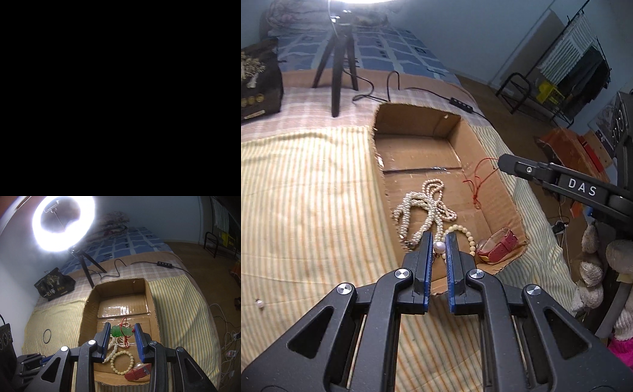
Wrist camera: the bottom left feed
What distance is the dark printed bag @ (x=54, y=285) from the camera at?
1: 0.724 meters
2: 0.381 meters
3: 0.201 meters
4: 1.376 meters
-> 2
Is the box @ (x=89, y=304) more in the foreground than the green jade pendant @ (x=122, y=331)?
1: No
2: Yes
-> 1
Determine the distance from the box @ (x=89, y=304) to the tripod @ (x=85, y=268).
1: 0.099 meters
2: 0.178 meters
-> 2
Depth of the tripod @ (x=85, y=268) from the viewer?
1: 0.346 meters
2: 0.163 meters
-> 1
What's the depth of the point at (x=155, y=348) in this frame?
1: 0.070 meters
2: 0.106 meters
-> 1
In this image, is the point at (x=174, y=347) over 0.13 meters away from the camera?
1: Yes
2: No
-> 1
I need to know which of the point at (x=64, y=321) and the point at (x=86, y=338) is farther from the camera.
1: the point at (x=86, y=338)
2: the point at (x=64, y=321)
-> 2
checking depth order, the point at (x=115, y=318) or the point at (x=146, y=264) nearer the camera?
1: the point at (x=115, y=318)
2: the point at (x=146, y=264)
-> 1
